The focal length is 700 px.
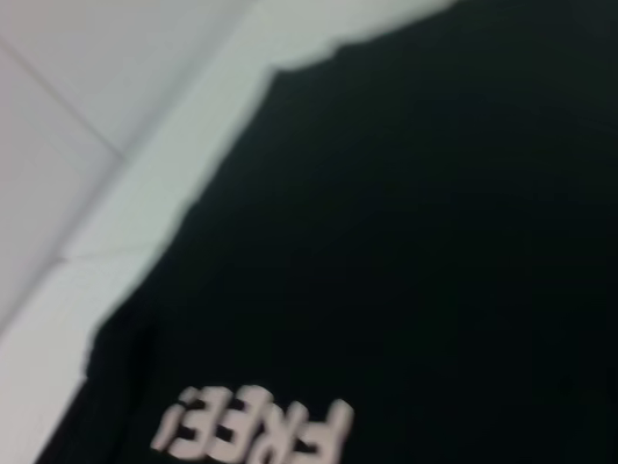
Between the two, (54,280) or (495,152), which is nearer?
(495,152)

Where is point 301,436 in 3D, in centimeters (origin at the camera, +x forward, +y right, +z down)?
(42.6, -0.5, 12.4)

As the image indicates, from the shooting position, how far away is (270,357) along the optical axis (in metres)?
0.498

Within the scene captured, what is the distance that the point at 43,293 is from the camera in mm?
882

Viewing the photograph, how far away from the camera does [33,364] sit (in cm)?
76.1

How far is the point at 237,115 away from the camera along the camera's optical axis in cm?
86.8

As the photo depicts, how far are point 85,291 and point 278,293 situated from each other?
34.4cm

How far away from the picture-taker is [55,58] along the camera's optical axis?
0.983 meters

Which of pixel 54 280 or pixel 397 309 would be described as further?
pixel 54 280

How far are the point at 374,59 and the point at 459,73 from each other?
14.8 cm

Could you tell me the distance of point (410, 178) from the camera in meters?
0.537

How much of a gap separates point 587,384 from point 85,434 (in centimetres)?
41.3

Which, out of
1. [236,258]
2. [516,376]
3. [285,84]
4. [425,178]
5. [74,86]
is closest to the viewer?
[516,376]

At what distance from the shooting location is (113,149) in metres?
1.044

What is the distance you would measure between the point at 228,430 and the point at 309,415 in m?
0.071

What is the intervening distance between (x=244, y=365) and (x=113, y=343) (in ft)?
0.657

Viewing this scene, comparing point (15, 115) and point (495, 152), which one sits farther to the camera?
point (15, 115)

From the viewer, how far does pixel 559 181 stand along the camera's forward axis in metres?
0.431

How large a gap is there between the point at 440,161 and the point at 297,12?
0.549m

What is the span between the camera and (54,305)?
0.834 meters

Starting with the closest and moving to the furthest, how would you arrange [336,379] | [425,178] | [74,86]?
1. [336,379]
2. [425,178]
3. [74,86]

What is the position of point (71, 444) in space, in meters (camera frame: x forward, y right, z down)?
(0.584, -0.195, 0.175)

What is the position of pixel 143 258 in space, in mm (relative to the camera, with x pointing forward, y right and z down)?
(762, -179, 29)
